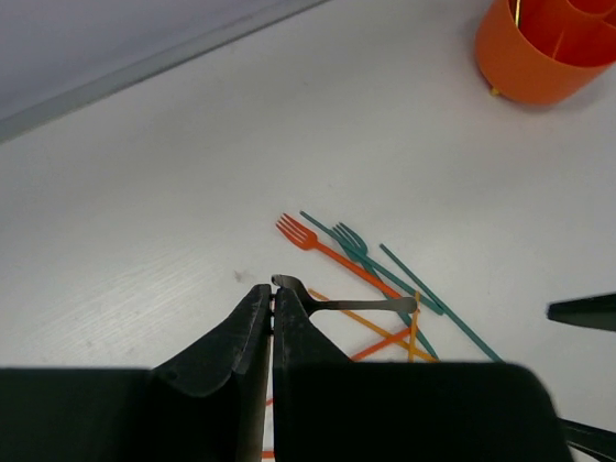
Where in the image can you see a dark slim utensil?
(366, 304)

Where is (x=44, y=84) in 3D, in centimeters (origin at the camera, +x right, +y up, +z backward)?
(-29.1, 16.2, -46.3)

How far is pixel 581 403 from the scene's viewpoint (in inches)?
18.07

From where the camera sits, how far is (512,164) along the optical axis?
1.718ft

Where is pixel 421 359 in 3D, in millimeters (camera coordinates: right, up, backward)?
(119, -135, -450)

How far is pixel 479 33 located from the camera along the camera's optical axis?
52.5 centimetres

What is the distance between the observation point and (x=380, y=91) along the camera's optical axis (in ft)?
1.734

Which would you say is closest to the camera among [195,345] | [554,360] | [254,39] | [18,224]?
[195,345]

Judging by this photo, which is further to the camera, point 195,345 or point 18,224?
point 18,224

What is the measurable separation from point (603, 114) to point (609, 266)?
0.642 ft

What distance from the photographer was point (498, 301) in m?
0.477

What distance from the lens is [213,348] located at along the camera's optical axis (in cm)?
8.8

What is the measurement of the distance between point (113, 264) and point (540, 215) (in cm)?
48.3

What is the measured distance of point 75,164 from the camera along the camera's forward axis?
0.463 metres

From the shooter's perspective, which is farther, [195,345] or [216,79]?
[216,79]

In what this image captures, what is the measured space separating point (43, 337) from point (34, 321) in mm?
19

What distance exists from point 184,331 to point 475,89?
449 mm

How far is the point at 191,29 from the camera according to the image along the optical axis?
514mm

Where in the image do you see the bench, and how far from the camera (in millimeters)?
[141,196], 462 millimeters
